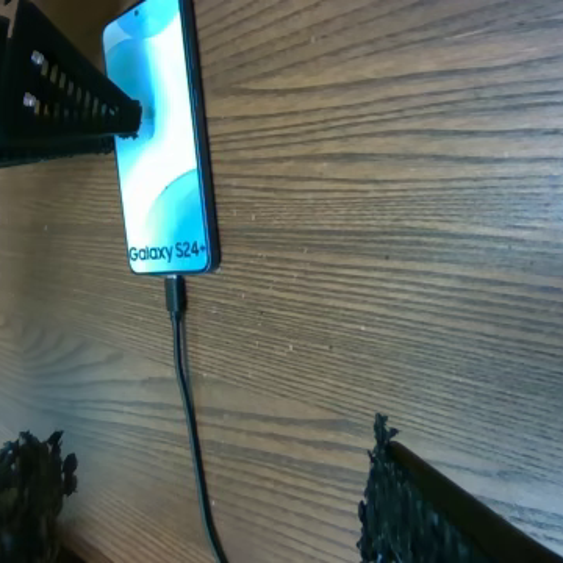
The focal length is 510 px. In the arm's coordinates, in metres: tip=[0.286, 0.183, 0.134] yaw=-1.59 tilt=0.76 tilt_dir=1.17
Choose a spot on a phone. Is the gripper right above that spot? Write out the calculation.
Phone: pixel (149, 38)
Where the gripper would land: (460, 321)
Gap right in the image ≈ -0.175 m
Gap up in the image ≈ 0.137 m
Image right, in the arm's axes = (cos(yaw), sin(yaw)) = (cos(-1.59), sin(-1.59)) = (-0.019, -1.000)
Image up, in the arm's axes = (-sin(yaw), cos(yaw)) = (1.000, -0.019)
Move = gap right × image right + gap up × image up = -0.175 × (-0.019, -1.000) + 0.137 × (1.000, -0.019) = (0.140, 0.172) m
New position = tip + move = (0.286, 0.183) + (0.140, 0.172) = (0.426, 0.355) m
Length of the move = √(0.140² + 0.172²) = 0.222 m
Lined up (within 0.02 m)? 0.222 ≥ 0.02, so no
